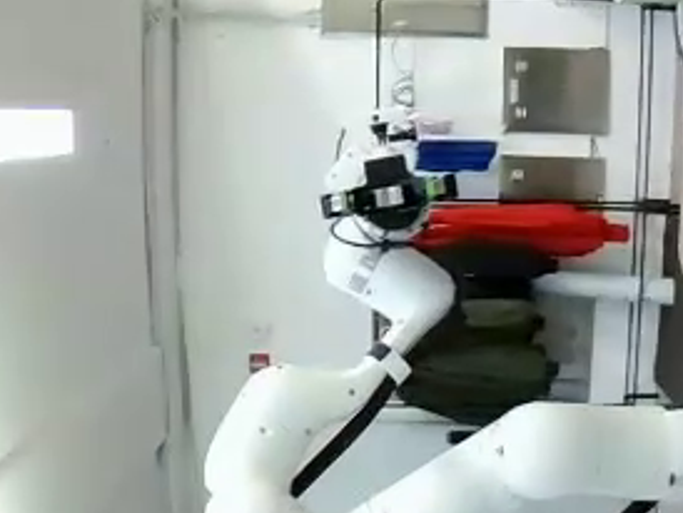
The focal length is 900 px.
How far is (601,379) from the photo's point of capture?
440.3 cm

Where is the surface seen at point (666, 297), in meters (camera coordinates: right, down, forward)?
(1.579, 0.181, 4.206)

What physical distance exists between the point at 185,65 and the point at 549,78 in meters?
1.845

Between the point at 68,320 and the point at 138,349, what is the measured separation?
82.5cm

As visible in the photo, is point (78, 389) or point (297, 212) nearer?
point (78, 389)

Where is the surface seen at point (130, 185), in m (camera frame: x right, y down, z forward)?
(-0.964, -0.335, 4.070)

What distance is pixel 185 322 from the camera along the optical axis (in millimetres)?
4755

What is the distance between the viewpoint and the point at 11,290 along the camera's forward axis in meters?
2.861

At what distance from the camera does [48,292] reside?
3158 mm

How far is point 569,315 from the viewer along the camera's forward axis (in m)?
4.400

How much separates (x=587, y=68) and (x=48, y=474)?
10.205 ft

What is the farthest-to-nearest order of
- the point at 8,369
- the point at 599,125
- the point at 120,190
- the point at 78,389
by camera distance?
the point at 599,125
the point at 120,190
the point at 78,389
the point at 8,369

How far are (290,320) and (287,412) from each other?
3.535 meters

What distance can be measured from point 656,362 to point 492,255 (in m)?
1.047

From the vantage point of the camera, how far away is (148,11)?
4.193 meters

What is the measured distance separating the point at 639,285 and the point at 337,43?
1.919 metres

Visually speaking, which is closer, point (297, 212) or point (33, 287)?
point (33, 287)

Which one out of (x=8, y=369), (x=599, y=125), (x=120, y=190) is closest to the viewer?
(x=8, y=369)

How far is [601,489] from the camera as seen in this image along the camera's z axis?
91.4 centimetres

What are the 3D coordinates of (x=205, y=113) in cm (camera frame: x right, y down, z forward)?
(-70.4, -74.4, 461.0)

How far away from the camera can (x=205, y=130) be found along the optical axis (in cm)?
462.0

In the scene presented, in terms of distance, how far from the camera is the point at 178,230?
15.409 feet
